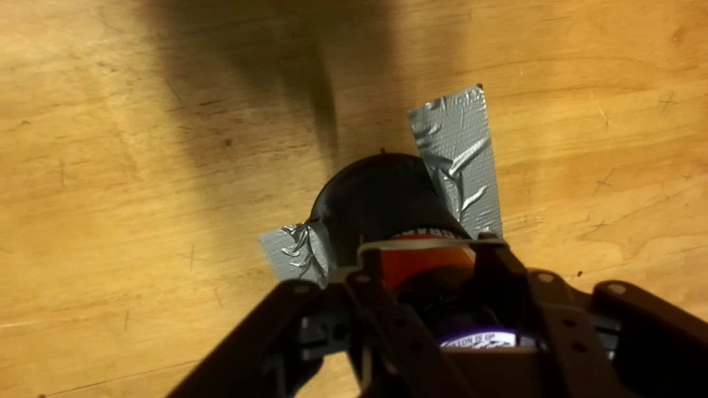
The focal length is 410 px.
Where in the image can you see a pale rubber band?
(426,243)

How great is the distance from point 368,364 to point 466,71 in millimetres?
192

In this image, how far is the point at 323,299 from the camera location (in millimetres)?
120

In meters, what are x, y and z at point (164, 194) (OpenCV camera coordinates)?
(-0.114, -0.004, 0.243)

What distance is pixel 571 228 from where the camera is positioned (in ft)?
1.034

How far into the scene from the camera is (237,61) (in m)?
0.216

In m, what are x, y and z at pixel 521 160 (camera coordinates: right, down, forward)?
(0.113, -0.028, 0.278)

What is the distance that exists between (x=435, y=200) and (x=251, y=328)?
0.540 feet

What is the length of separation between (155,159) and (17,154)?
68 mm

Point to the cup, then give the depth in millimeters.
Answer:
(381,199), 230 millimeters

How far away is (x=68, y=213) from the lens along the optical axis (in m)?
0.237

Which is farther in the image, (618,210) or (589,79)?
(618,210)

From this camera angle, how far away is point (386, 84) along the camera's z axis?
0.236m

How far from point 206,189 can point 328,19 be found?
121mm

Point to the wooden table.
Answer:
[138, 310]

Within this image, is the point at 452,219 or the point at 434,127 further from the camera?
the point at 434,127

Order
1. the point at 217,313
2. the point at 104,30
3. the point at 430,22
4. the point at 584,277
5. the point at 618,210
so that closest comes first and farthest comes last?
the point at 104,30, the point at 430,22, the point at 217,313, the point at 618,210, the point at 584,277

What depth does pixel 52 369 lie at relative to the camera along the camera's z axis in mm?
288

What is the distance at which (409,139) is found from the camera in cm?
25.5

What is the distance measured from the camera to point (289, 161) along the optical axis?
9.74 inches
